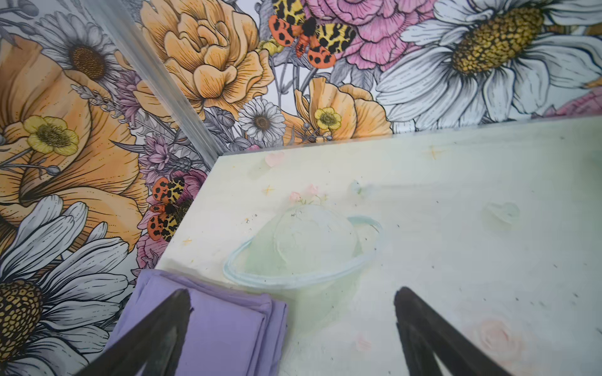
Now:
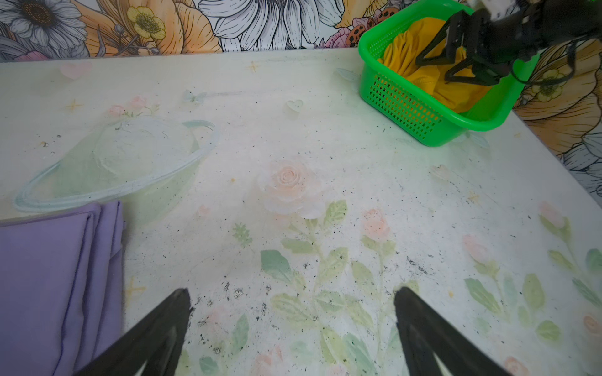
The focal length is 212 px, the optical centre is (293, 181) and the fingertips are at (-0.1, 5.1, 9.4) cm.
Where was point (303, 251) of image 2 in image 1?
out of view
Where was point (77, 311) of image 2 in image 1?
out of view
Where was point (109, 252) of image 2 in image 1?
[271, 360]
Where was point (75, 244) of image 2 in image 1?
[248, 347]
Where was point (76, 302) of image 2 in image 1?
out of view
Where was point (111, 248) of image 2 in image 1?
[273, 357]
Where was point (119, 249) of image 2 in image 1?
[278, 358]
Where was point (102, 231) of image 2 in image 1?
[269, 335]
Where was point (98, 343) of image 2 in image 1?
out of view
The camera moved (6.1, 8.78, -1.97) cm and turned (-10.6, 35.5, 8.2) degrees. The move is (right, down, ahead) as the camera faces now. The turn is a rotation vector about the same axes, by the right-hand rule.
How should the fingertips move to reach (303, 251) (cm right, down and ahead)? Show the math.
Match in image 1: out of view, so can't triangulate
Depth by eye ≈ 29.3 cm
Right of the camera ≈ 1.4 cm
Down from the camera ≈ 9.1 cm
Offset = (right, down, depth) - fingertips = (1.4, 9.1, 29.3) - (-0.1, 5.1, 9.4) = (1.5, 4.0, 19.9) cm
Between the fingers? no
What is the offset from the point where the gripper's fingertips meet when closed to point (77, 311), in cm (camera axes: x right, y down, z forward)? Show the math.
Match in image 1: out of view, so can't triangulate
Depth by eye ≈ 20.8 cm
Right of the camera ≈ -21.2 cm
Down from the camera ≈ 12.1 cm
Offset = (right, down, depth) - fingertips = (-21.2, 12.1, 20.8) - (-0.1, 5.1, 9.4) = (-21.1, 7.0, 11.4) cm
Between the fingers? no
